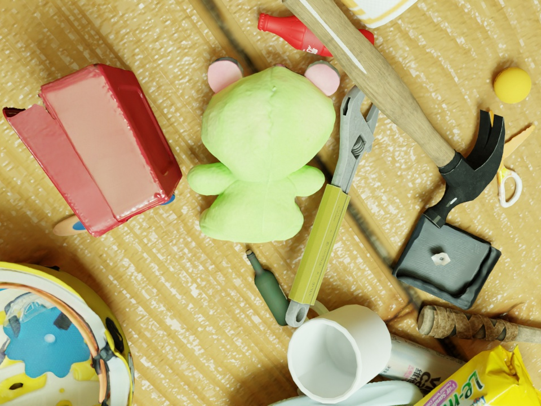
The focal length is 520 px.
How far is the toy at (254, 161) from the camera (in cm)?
53.2
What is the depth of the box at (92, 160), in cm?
47.2
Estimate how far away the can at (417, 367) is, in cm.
66.4
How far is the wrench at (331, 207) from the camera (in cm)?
55.7
